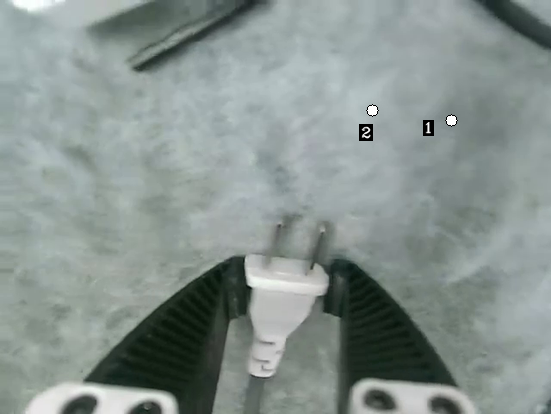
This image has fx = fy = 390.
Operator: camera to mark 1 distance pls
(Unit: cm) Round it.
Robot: 11
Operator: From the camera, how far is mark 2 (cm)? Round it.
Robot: 10
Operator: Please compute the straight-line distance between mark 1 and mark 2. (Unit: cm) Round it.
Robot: 2
